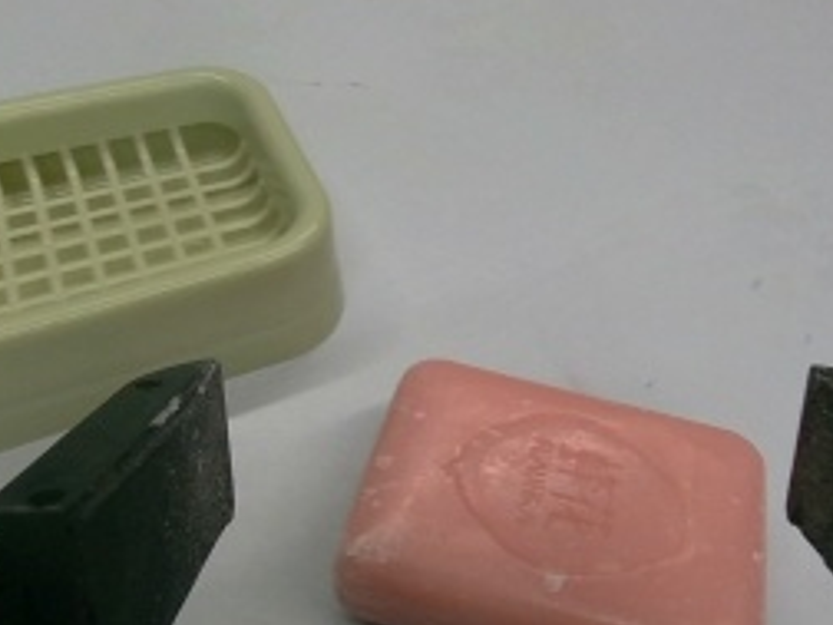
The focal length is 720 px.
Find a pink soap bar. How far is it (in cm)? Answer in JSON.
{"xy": [553, 543], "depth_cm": 12.6}
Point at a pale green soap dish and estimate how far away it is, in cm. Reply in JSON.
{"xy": [4, 252], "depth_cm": 17.6}
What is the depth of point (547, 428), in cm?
14.0
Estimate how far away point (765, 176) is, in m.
0.243
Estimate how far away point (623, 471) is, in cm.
13.6
